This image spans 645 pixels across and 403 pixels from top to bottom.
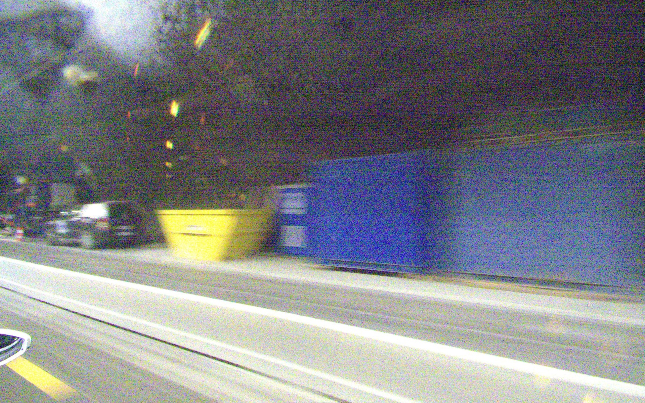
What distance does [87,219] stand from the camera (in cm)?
1310

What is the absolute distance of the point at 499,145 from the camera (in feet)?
20.8

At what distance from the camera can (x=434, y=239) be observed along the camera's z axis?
25.3 ft

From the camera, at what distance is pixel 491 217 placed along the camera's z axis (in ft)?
21.0

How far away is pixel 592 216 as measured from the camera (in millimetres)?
5570

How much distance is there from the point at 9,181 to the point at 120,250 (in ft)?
77.9

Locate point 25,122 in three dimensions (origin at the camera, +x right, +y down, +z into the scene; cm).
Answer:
(-1710, -469, 1898)

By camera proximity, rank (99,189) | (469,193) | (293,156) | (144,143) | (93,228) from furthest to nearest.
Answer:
1. (99,189)
2. (144,143)
3. (93,228)
4. (293,156)
5. (469,193)

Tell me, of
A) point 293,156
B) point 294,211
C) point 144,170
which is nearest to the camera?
point 294,211

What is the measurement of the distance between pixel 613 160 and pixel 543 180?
1.01 m

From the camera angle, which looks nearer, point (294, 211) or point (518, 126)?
point (518, 126)

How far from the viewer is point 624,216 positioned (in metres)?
5.36

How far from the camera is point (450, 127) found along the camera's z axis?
9.02 metres

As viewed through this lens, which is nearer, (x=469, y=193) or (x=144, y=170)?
(x=469, y=193)

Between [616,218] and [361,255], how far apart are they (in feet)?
15.3

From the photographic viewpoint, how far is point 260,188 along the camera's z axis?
43.7 feet

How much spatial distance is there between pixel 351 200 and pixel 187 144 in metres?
9.62

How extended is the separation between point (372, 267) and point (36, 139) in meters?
23.2

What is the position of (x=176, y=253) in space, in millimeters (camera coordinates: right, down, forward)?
(-5111, 1551, 11514)

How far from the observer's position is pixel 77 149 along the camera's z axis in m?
19.1

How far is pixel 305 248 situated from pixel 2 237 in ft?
62.8

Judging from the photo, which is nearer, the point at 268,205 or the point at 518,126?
the point at 518,126

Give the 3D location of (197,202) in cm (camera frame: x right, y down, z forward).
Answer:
(-593, -24, 1557)
